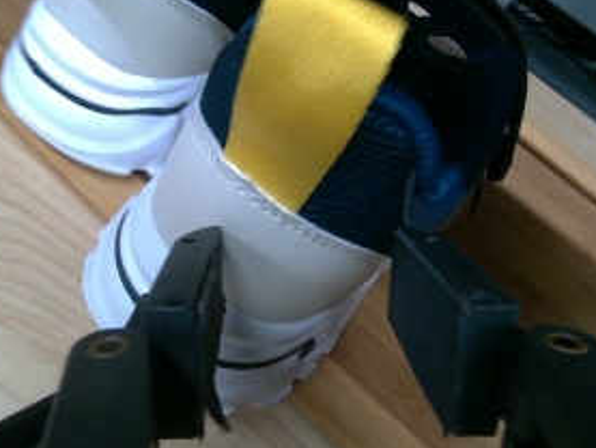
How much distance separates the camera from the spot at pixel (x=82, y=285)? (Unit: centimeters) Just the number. 15.8
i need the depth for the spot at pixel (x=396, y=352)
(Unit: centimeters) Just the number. 18.3
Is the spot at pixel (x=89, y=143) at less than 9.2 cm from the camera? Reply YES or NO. NO
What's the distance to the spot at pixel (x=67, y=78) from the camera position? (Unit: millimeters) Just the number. 148
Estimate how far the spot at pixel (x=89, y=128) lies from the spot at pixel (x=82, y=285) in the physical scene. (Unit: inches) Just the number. 2.1
